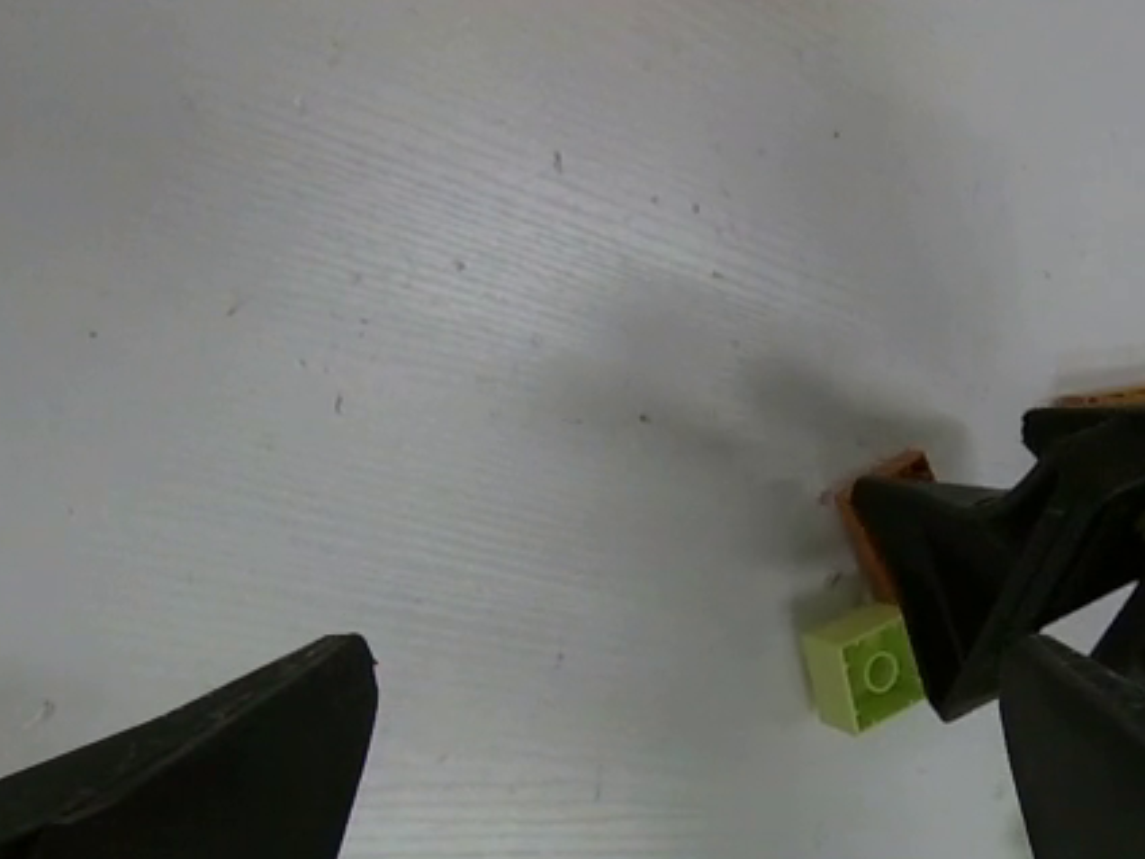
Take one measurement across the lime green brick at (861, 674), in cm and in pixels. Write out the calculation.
Physical size ≈ 3.5 cm
Edge pixels: (845, 616), (876, 723)
Apparent size = √((876 - 845)² + (723 - 616)²) = 111 px
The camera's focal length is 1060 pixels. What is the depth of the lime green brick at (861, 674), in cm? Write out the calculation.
Distance = focal length × physical size / apparent size = 1060 × 3.5 / 111 = 33.4 cm
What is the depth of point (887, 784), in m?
0.370
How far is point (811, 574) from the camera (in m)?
0.343
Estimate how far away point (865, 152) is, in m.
0.337
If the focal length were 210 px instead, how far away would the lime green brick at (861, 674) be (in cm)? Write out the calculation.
Distance = focal length × physical size / apparent size = 210 × 3.5 / 111 = 6.6 cm
